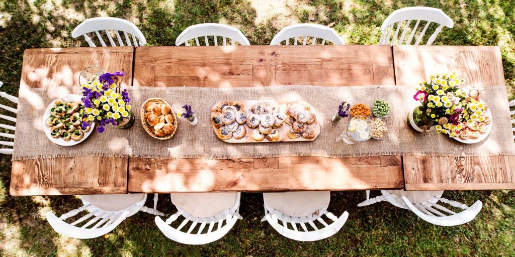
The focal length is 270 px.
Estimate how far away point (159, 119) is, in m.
1.84
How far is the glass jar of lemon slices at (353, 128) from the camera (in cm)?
183.0
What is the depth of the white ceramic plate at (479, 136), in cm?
194.3
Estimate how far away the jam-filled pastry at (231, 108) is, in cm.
192.7
